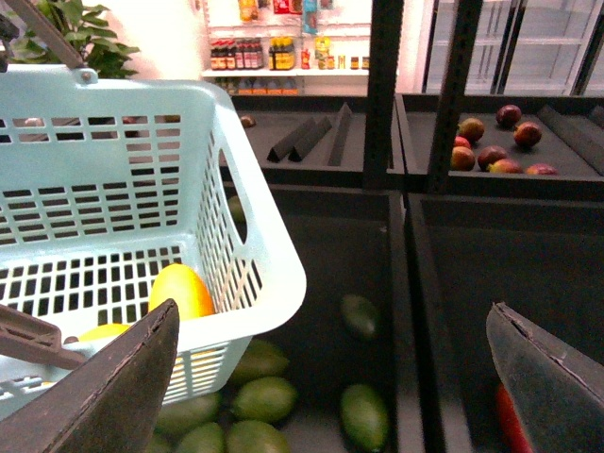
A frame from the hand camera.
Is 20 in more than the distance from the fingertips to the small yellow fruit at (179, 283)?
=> Yes
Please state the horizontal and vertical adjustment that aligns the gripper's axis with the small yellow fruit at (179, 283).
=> Left: 4.8 in; down: 5.8 in
